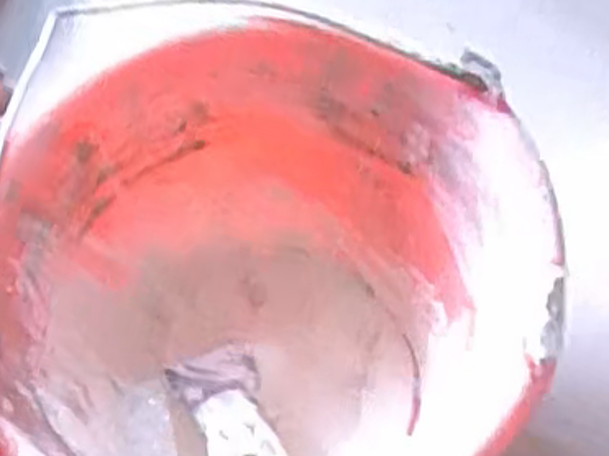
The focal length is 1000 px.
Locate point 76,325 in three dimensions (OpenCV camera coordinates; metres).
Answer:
(-0.112, 0.048, 0.485)

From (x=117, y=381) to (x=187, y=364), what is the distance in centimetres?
3.9

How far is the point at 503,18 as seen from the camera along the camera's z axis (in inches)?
22.41

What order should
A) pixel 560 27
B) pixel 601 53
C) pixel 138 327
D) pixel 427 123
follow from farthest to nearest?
pixel 601 53 → pixel 560 27 → pixel 138 327 → pixel 427 123

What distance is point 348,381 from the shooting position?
54.6cm

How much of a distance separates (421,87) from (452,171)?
44 millimetres

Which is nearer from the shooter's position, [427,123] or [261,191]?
[427,123]

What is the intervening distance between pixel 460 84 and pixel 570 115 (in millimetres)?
381

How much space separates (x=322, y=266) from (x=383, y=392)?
0.08 meters

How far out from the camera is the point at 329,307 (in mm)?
568

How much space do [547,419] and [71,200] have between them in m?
0.26

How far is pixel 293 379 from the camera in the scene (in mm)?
548

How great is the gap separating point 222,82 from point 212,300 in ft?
0.45

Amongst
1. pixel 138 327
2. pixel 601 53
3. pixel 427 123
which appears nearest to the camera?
pixel 427 123

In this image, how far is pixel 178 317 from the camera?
543mm

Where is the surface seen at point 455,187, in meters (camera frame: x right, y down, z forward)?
(0.069, -0.018, 0.464)

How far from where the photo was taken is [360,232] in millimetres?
543

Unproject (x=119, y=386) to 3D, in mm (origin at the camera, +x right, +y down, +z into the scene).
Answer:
(-97, 83, 515)

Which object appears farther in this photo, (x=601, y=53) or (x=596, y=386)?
(x=601, y=53)

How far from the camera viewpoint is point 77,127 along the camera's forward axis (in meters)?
0.45

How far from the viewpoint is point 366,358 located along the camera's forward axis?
0.56 meters

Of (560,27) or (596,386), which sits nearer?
(596,386)

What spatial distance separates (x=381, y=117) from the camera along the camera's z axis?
19.10 inches
